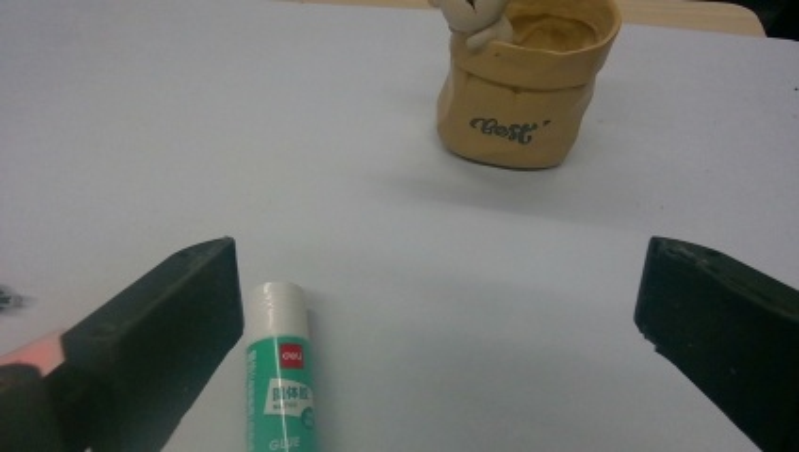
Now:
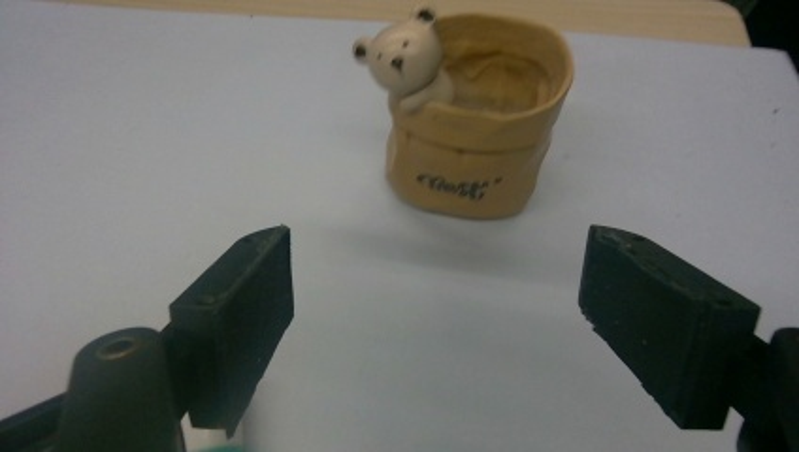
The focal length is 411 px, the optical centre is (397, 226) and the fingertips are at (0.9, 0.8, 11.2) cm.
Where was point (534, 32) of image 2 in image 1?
out of view
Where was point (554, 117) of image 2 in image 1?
[601, 62]
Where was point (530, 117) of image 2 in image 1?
[583, 54]
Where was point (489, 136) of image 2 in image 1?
[544, 73]
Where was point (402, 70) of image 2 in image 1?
[474, 5]
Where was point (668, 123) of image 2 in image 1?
[693, 95]
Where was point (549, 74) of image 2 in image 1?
[594, 30]
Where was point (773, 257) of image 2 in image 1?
out of view
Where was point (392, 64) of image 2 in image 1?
[465, 1]
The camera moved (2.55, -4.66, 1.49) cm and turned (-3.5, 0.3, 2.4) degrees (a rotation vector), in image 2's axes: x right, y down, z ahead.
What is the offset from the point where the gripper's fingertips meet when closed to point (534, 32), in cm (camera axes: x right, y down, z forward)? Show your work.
Same point in image 1: out of view, so can't triangulate
Depth ≈ 17.9 cm
Right of the camera = (x - centre x) × depth / focal length = (534 - 397) × 17.9 / 411 = 6.0 cm
Down from the camera = (y - centre y) × depth / focal length = (32 - 226) × 17.9 / 411 = -8.4 cm
Offset = (right, down, depth) - fingertips = (6.0, -8.4, 17.9) - (0.9, 0.8, 11.2) = (5.1, -9.2, 6.7) cm
Between the fingers? no
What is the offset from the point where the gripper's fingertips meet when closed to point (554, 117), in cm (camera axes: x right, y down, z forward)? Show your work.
Same point in image 1: (601, 62)
Lens distortion: small
Corrected for the turn = (601, 62) rotated by (3.5, -0.3, -2.4) degrees = (596, 24)
Disparity in y = 24 - 117 = -93 px
Pixels from centre = 24 - 226 = -202 px
Depth = (focal length × move down - pixels from centre × move ahead) / disparity = (411 × (-4.66) - (-202) × 1.49) / (-93) = (-1915.26 - (-300.98)) / (-93) = -1614.28 / (-93) = 17.4 cm
Right of the camera = (x - centre x) × depth / focal length = (554 - 397) × 17.4 / 411 = 6.6 cm
Down from the camera = (y - centre y) × depth / focal length = (117 - 226) × 17.4 / 411 = -4.6 cm
Offset = (right, down, depth) - fingertips = (6.6, -4.6, 17.4) - (0.9, 0.8, 11.2) = (5.7, -5.4, 6.2) cm
Between the fingers? no
